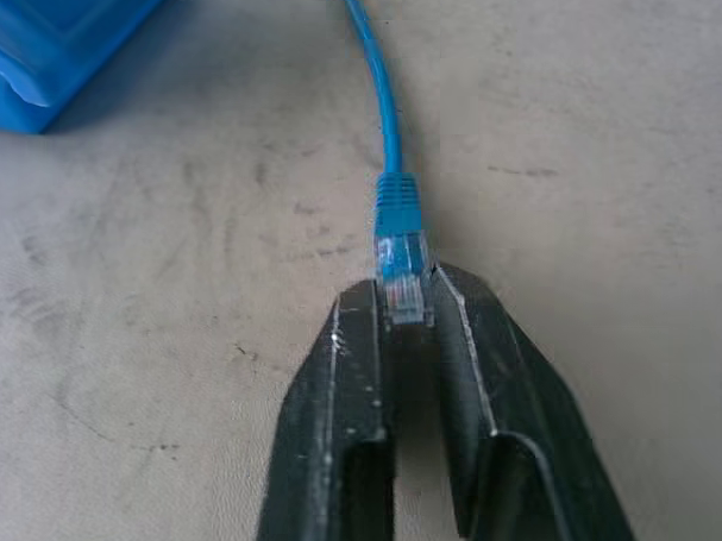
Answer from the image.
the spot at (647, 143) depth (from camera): 5 in
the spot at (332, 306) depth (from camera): 4 in
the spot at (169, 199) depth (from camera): 5 in
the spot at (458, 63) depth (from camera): 6 in
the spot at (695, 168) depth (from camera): 5 in
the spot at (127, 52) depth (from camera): 6 in
